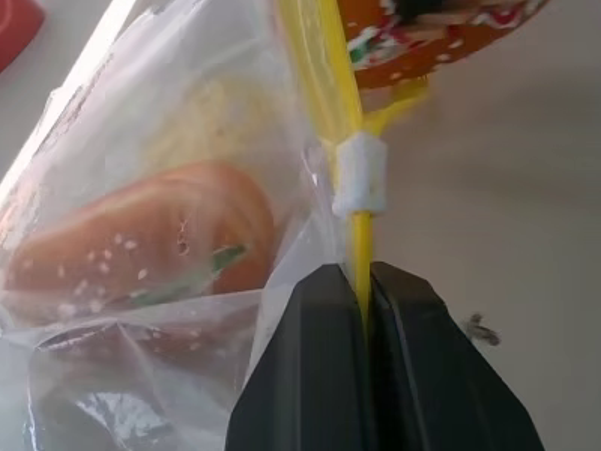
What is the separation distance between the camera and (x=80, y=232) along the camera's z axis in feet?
0.534

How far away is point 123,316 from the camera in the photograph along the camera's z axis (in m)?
0.147

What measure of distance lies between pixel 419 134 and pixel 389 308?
102 mm

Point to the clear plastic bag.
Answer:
[119, 323]

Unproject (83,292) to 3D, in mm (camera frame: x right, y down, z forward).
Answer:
(-57, 18, 156)

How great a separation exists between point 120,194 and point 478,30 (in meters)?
0.104

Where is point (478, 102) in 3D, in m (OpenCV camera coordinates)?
(0.049, -0.034, 0.166)

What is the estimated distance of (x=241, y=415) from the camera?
2.63 inches

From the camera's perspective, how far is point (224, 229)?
0.144 metres

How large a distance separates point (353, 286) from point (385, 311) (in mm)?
10

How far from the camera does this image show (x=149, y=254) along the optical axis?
15.0 cm

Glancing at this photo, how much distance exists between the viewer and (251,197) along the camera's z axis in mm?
146

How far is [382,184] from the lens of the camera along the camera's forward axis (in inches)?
3.90

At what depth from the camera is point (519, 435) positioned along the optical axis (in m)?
0.063

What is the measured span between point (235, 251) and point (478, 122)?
0.075 meters
